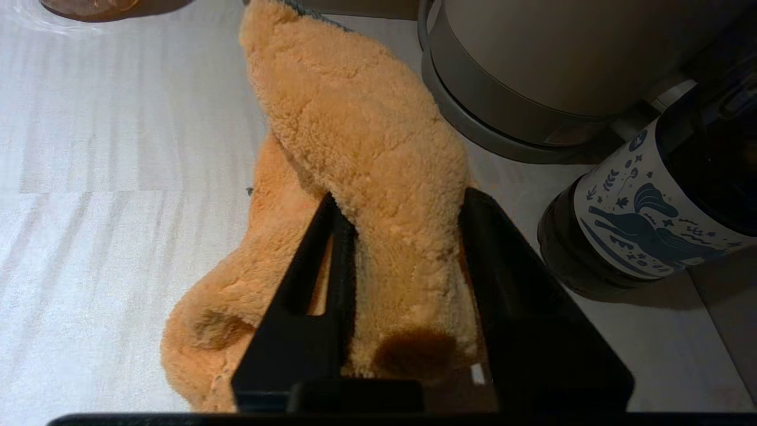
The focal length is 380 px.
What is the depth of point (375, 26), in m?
0.28
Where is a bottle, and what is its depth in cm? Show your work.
Position in the image: (655, 213)
Edge pixels: (638, 135), (704, 261)
Span in pixels = √((704 - 638)² + (261 - 135)²) = 142 px
Physical span ≈ 5.8 cm
Depth = focal length × physical span / span in pixels = 380 × 5.8 / 142 = 15.5 cm
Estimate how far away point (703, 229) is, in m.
0.14
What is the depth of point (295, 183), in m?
0.14
